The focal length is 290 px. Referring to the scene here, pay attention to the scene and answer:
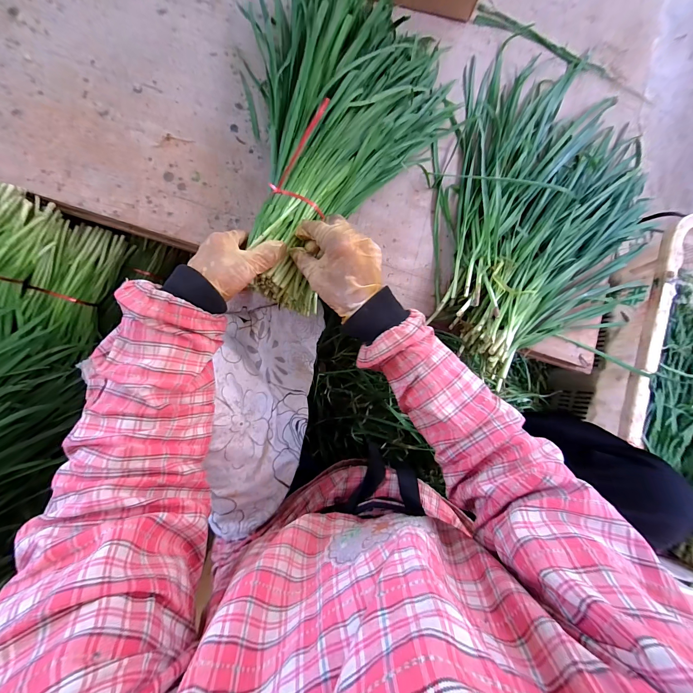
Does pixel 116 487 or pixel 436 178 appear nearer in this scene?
pixel 116 487

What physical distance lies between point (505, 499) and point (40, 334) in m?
0.60

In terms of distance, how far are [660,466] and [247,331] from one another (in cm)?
60.0

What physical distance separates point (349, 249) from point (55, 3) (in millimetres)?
596

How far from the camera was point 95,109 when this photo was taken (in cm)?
40.7

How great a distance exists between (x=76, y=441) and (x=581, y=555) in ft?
1.29

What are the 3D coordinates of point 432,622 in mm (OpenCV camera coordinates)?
(39, 126, 134)

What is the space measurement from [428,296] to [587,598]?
0.34m

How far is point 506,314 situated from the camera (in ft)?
1.24

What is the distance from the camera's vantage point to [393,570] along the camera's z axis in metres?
0.18

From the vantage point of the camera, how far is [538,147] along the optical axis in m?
0.47

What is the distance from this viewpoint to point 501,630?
0.616 feet

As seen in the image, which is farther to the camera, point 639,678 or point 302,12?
point 302,12

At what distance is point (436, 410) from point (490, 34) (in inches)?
25.16

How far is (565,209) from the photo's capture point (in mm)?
435

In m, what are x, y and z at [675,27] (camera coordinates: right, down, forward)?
(1.128, -1.092, 0.998)

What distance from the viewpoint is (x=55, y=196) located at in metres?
0.39

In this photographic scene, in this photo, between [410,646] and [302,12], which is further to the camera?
[302,12]

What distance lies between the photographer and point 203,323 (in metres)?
0.28

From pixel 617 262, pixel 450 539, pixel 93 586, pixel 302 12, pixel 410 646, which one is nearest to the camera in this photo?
pixel 410 646

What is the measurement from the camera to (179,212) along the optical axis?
0.40m

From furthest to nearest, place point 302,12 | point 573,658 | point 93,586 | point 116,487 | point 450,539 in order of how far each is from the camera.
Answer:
point 302,12, point 450,539, point 116,487, point 93,586, point 573,658

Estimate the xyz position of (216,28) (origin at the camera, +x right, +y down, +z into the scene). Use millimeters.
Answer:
(-196, -480, 440)
